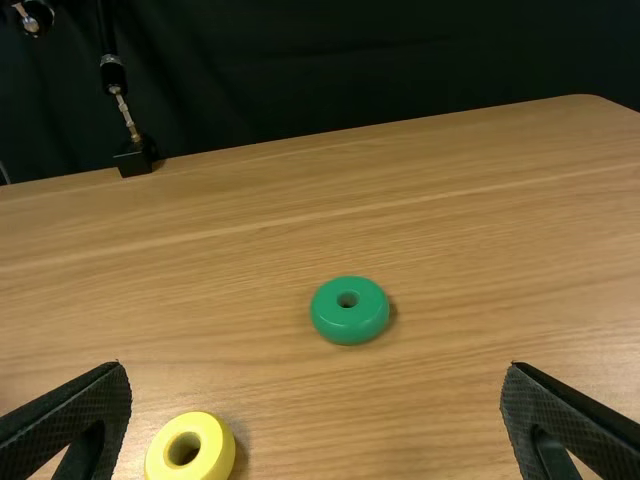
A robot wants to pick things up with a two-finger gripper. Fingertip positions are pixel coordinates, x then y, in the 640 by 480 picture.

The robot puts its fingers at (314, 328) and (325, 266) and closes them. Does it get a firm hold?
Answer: No

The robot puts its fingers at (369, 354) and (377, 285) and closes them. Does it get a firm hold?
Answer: Yes

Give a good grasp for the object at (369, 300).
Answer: [[299, 320], [402, 310]]

